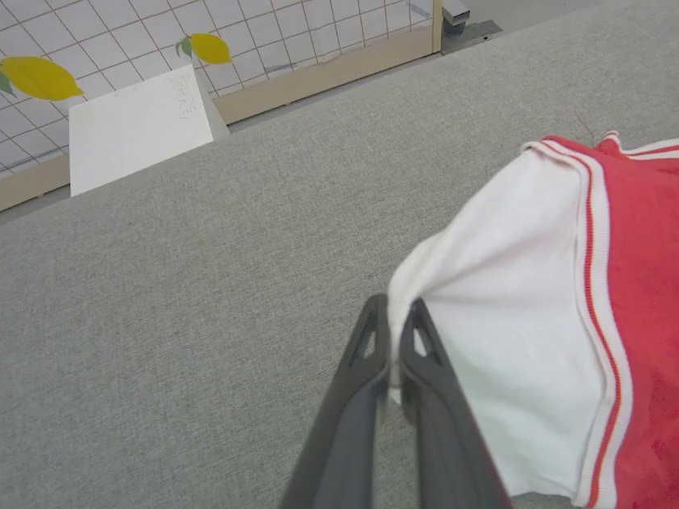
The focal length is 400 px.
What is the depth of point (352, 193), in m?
0.239
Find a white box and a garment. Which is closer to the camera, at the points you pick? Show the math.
White box: at (151, 120), depth ≈ 60.6 cm
Garment: at (657, 282), depth ≈ 17.9 cm
Comparison: 17.9 < 60.6
Answer: garment
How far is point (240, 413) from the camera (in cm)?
18.4
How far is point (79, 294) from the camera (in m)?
0.226
